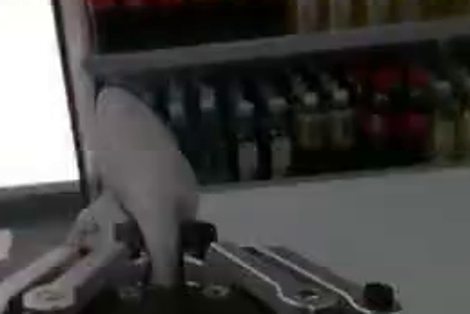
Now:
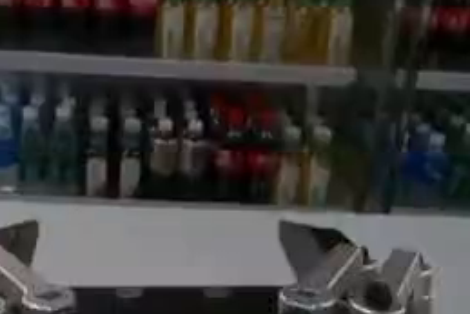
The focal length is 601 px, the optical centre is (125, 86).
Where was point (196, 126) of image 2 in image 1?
[341, 96]
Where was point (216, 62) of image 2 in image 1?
[356, 29]
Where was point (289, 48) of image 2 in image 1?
[430, 2]
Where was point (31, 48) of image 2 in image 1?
[170, 44]
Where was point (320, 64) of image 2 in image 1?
[463, 14]
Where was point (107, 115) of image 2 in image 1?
[249, 99]
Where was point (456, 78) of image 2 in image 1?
out of view
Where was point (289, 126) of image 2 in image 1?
[438, 81]
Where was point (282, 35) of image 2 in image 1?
out of view
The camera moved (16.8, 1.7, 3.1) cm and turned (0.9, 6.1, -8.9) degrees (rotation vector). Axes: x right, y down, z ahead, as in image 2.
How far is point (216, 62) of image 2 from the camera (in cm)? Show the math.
Match in image 1: (356, 29)
Lens distortion: small
With the camera's turn undone = (356, 29) rotated by (-0.9, -6.1, 8.9) degrees = (290, 71)
Parallax in x = 290 − 216 = 74 px
Pixels from centre = 290 − 125 = 165 px
Depth = (focal length × move right − pixels from centre × move ahead) / parallax = (601 × 16.8 − 165 × 3.1) / 74 = (10096.8 − 511.5) / 74 = 9585.3 / 74 = 129.5 cm
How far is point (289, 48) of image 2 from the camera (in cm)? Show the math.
Match in image 1: (430, 2)
Lens distortion: small
With the camera's turn undone = (430, 2) rotated by (-0.9, -6.1, 8.9) degrees = (361, 56)
Parallax in x = 361 − 289 = 72 px
Pixels from centre = 361 − 125 = 236 px
Depth = (focal length × move right − pixels from centre × move ahead) / parallax = (601 × 16.8 − 236 × 3.1) / 72 = (10096.8 − 731.6) / 72 = 9365.2 / 72 = 130.1 cm
